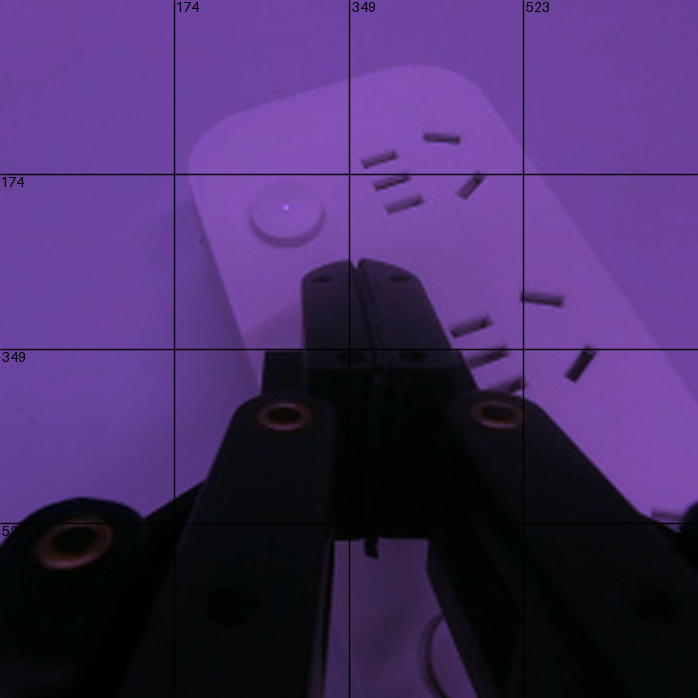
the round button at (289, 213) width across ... 1.4 cm.
